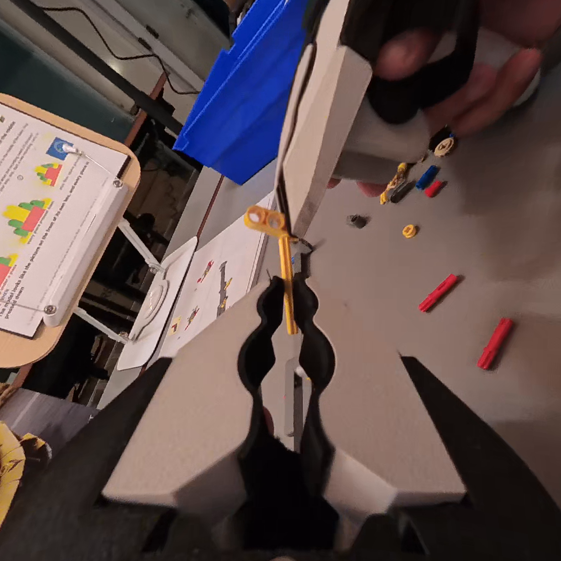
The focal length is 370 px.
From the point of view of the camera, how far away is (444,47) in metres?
0.159

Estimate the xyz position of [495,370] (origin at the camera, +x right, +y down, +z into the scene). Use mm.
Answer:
(89, 39, 148)

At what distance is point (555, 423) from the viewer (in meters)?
0.122

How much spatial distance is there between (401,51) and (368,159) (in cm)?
4.7

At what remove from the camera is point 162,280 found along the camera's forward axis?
63.1cm

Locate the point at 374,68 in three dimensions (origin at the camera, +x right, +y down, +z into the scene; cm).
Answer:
(3.6, -7.8, 14.9)

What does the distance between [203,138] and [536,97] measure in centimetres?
37.7

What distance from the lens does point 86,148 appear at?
544 mm

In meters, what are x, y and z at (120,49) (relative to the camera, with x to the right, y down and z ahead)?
(-1.832, -2.577, 4.636)

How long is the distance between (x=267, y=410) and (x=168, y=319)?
1.059ft

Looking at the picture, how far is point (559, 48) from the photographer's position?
0.707ft

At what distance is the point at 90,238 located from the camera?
474 mm

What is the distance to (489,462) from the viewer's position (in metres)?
0.065

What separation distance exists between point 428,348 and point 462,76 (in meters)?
0.116

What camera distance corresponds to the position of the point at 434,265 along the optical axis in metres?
0.203

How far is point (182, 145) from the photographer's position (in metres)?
0.524
